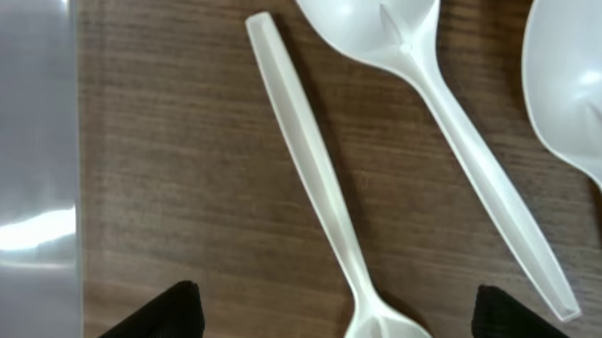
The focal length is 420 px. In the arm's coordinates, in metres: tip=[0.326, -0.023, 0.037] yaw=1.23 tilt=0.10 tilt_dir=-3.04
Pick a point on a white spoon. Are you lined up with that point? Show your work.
White spoon: at (598, 50)
Spot straight below the gripper: (343, 209)
Gap right in the image ≈ 0.067 m
Gap up in the image ≈ 0.054 m
Image right, in the arm's axes = (cos(yaw), sin(yaw)) = (cos(1.23), sin(1.23)) = (0.334, 0.942)
Image up, in the arm's axes = (-sin(yaw), cos(yaw)) = (-0.942, 0.334)
Move = gap right × image right + gap up × image up = 0.067 × (0.334, 0.942) + 0.054 × (-0.942, 0.334) = (-0.028, 0.081) m
Goal = tip + move = (0.326, -0.023) + (-0.028, 0.081) = (0.298, 0.058) m
Length of the move = √((-0.028)² + 0.081²) = 0.086 m
Lined up (within 0.02 m)? 0.086 ≥ 0.02, so no
